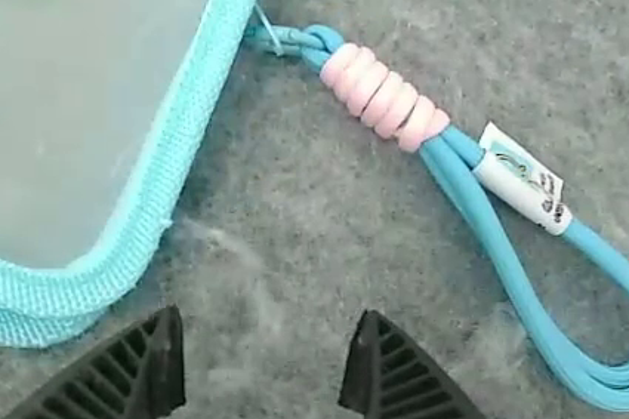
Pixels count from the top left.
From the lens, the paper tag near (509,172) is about 176 mm away.
